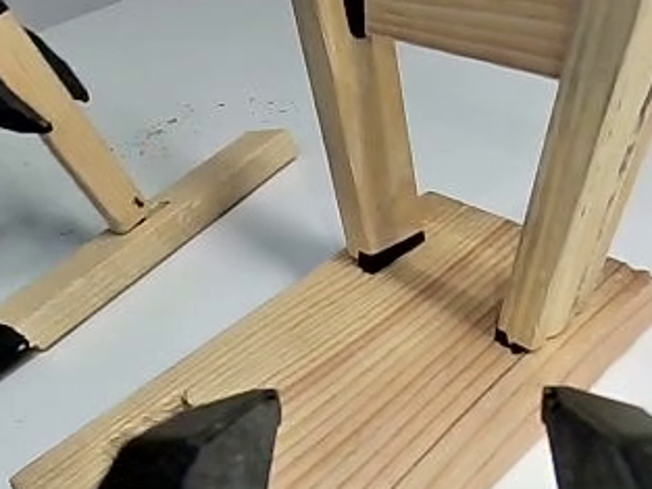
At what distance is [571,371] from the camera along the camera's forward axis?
0.21 m

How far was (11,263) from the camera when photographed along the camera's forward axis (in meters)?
0.42

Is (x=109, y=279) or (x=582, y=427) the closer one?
(x=582, y=427)

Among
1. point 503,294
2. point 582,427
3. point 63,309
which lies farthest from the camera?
point 63,309

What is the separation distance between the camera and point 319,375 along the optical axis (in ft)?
0.80

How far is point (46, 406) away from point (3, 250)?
0.16 metres

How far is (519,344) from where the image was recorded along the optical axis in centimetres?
22.1

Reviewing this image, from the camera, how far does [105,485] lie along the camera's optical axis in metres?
0.07

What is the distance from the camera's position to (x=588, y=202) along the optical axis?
0.18 meters

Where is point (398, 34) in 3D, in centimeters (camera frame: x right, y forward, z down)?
(2.6, 23.1, -7.0)

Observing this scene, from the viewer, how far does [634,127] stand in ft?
0.58

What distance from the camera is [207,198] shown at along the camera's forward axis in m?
0.40

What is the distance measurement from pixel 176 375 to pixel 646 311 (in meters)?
0.19

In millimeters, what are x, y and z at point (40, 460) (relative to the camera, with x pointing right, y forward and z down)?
(-107, 249, 82)

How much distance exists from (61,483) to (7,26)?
235 mm

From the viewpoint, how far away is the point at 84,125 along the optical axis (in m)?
0.38

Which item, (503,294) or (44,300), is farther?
(44,300)

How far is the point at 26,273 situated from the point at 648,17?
36.6 centimetres

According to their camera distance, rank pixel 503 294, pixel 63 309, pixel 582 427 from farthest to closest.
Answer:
pixel 63 309 → pixel 503 294 → pixel 582 427

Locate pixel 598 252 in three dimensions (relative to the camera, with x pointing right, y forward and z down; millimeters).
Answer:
(92, 208, 2)

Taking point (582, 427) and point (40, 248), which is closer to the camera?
point (582, 427)

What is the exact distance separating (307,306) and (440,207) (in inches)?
3.40

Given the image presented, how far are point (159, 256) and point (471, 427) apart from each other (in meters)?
0.23
